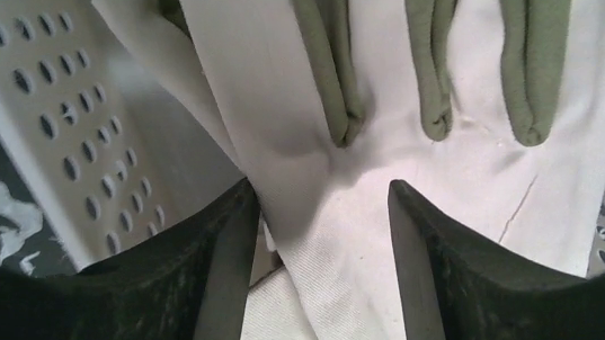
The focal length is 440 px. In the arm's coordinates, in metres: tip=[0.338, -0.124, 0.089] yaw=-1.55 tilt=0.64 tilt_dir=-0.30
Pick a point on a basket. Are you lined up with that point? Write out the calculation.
Basket: at (117, 163)
Spot straight below the gripper: (323, 188)
Offset right in the image ≈ -0.075 m
Offset up in the image ≈ -0.001 m
Image right, in the arm's axes = (cos(yaw), sin(yaw)) = (cos(-1.55), sin(-1.55)) = (0.021, -1.000)
Image up, in the arm's axes = (-sin(yaw), cos(yaw)) = (1.000, 0.021)
Move = offset right × image right + offset up × image up = -0.075 × (0.021, -1.000) + (-0.001) × (1.000, 0.021) = (-0.003, 0.075) m
Target = tip + move = (0.338, -0.124) + (-0.003, 0.075) = (0.335, -0.049) m
Length of the move = √((-0.003)² + 0.075²) = 0.075 m
Lined up (within 0.02 m)? 0.075 ≥ 0.02, so no
